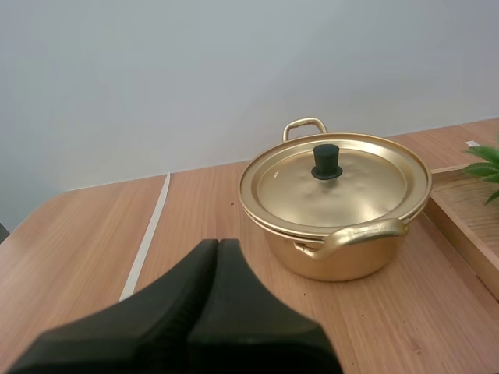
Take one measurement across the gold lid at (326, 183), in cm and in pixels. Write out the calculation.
Actual size ≈ 17.1 cm
Endpoints: (251, 162), (421, 210)
Apparent size = √((421 − 251)² + (210 − 162)²) = 177 px
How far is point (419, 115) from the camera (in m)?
0.47
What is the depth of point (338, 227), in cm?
22.1
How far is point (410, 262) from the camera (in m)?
0.27
